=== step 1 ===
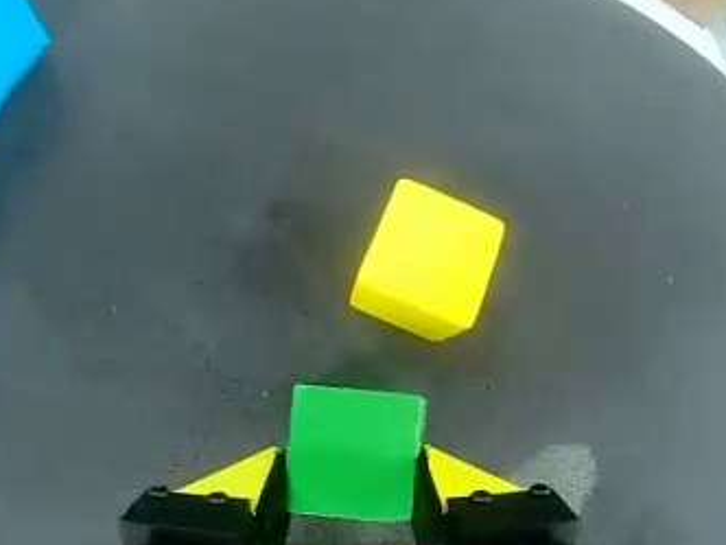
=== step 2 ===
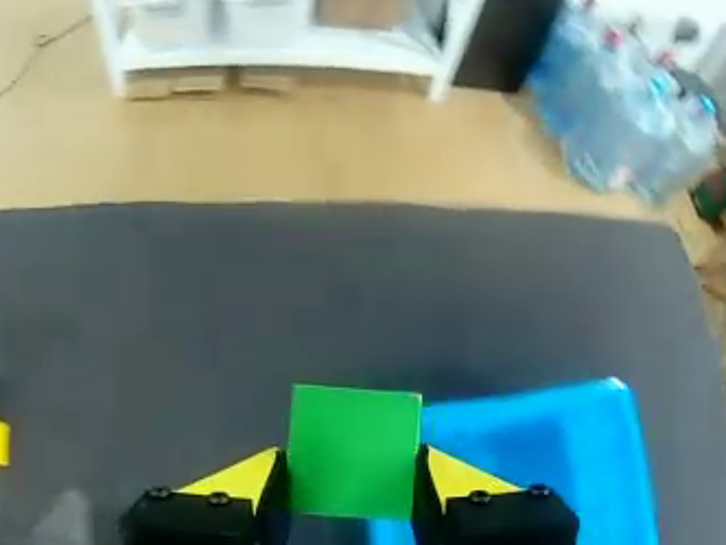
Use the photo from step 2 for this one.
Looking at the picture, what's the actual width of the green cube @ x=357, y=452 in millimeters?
In reality, the green cube @ x=357, y=452 is 35 mm wide.

